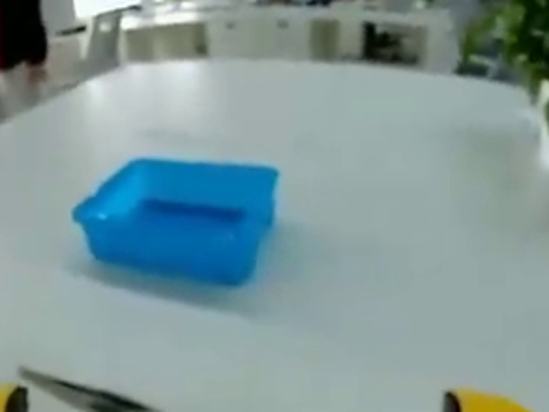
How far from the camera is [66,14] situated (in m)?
3.031

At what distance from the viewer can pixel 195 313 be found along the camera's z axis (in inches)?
11.95

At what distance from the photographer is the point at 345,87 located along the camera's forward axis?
2.686ft

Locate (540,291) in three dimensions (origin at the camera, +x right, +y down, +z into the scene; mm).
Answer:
(247, 79, 301)

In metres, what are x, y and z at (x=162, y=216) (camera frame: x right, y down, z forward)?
(-0.121, 0.012, 0.418)

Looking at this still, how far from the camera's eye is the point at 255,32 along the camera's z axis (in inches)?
96.15

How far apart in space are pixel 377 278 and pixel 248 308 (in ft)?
0.374

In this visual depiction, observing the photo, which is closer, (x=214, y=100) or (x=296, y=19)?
(x=214, y=100)

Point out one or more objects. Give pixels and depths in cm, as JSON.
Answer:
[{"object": "tweezers", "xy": [90, 401], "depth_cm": 22.8}, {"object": "container", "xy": [180, 216], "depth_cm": 41.7}]

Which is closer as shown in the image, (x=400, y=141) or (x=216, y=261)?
(x=216, y=261)

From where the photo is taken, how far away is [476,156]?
530 mm

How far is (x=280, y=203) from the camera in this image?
440 mm

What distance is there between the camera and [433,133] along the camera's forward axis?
60.1 cm

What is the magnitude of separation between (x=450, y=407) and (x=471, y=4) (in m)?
2.756

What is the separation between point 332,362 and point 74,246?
0.285 meters

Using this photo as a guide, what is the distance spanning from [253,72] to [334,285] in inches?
29.53

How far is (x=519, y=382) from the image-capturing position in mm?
228

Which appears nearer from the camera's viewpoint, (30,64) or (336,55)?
(30,64)
